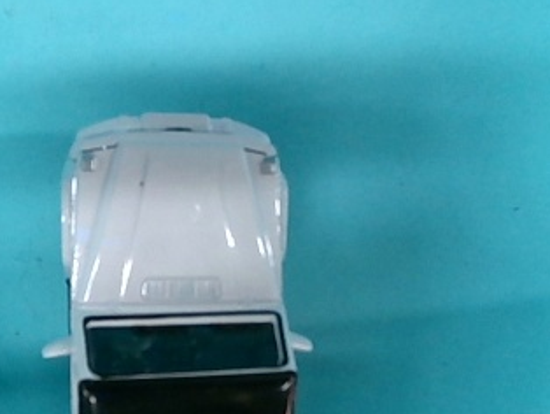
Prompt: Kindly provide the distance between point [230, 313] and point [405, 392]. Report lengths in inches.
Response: 4.6

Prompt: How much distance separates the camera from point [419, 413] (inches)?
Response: 9.3

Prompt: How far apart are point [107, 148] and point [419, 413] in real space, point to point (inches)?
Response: 5.9

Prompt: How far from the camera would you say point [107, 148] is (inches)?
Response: 5.8

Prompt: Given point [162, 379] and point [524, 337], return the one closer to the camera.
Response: point [162, 379]

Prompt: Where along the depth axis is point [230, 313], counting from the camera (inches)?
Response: 5.4

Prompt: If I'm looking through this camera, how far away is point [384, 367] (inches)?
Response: 9.0

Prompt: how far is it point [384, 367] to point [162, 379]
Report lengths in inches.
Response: 4.7

